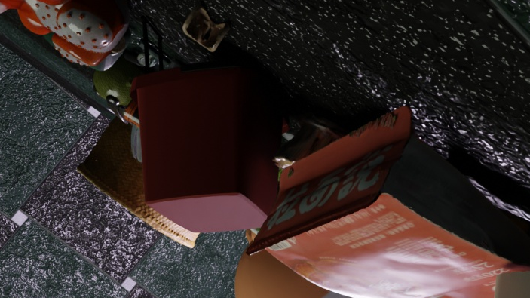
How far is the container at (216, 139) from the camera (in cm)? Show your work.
Opposite edges: (210, 66), (210, 232)
Real span: about 15.2 cm
Apparent span = 232 - 66 = 166 px
Focal length: about 690 px
Depth = focal length * real span / apparent span = 690 * 15.2 / 166 = 63.2 cm
